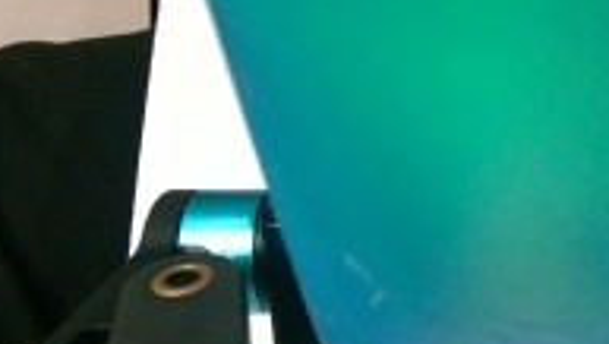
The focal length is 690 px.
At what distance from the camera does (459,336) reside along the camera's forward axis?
0.202 ft

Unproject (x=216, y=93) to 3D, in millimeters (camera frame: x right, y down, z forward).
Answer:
(-33, -31, 276)

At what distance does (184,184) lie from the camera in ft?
0.833

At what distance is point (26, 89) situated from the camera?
42.4 cm

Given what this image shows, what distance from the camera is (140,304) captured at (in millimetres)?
75

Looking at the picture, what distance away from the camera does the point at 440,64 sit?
41 millimetres

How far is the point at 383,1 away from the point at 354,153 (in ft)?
0.045

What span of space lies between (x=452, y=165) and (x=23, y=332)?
35.6 cm

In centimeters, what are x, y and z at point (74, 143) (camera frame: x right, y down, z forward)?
(-12.2, -1.7, 40.5)

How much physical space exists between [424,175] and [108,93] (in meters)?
0.396

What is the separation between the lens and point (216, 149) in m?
0.260

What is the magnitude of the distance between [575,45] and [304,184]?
0.027 meters

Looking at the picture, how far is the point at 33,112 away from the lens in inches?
16.32

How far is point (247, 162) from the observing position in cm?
25.5

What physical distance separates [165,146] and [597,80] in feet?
0.775

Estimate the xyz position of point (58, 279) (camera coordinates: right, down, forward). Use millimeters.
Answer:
(-119, 52, 379)

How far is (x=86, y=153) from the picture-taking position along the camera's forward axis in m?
0.403
